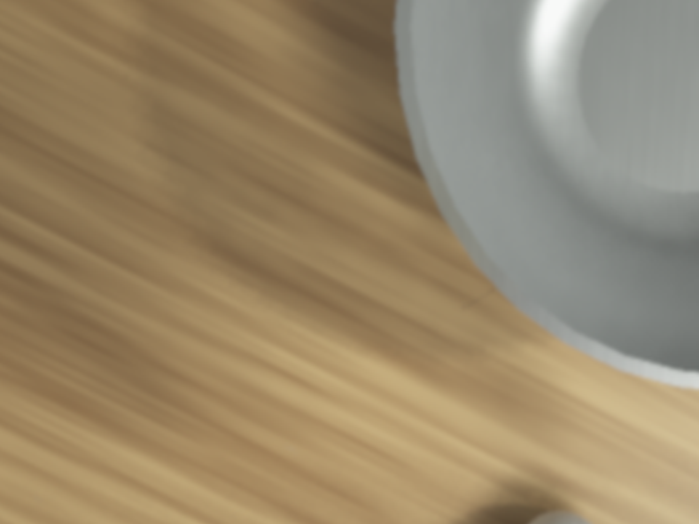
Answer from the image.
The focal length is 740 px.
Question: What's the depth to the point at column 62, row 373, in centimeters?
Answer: 21 centimeters

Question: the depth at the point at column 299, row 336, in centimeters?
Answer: 20 centimeters

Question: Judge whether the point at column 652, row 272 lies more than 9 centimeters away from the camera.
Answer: yes

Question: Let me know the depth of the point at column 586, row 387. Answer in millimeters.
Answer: 188 millimeters

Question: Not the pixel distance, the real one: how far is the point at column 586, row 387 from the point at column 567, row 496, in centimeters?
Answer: 3 centimeters

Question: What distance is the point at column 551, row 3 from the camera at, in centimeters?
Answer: 18 centimeters

